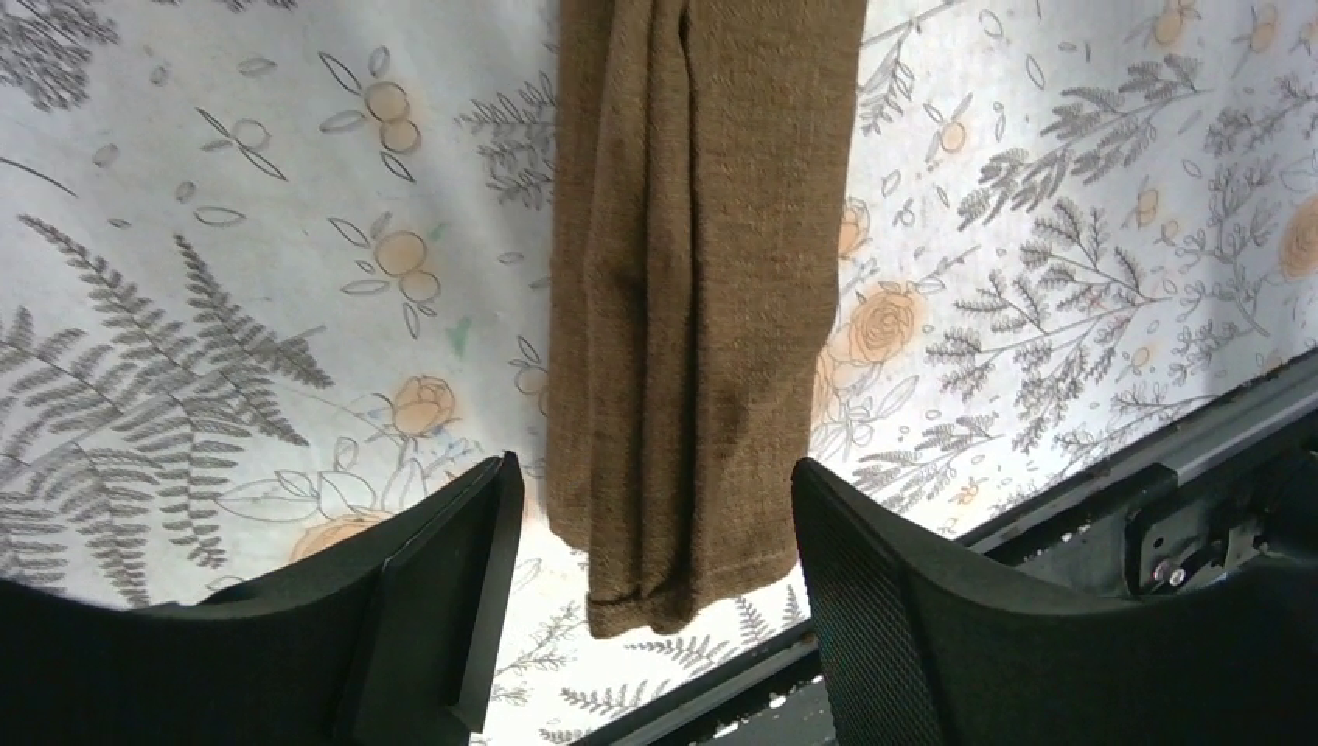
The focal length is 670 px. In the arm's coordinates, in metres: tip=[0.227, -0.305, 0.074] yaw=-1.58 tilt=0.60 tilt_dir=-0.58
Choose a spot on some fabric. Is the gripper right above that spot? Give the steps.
Fabric: at (701, 123)
Where the gripper would land: (630, 434)
Error right in the image ~ 0.021 m
Error up in the image ~ 0.071 m
Image right, in the arm's axes = (cos(yaw), sin(yaw)) = (cos(-1.58), sin(-1.58)) = (-0.009, -1.000)
Image up, in the arm's axes = (-sin(yaw), cos(yaw)) = (1.000, -0.009)
Move = error right * image right + error up * image up = 0.021 * (-0.009, -1.000) + 0.071 * (1.000, -0.009) = (0.071, -0.022) m
New position = tip + move = (0.227, -0.305) + (0.071, -0.022) = (0.298, -0.327) m
Length of the move = sqrt(0.071**2 + (-0.022)**2) = 0.074 m
Lined up (within 0.02 m)? 0.074 >= 0.02, so no
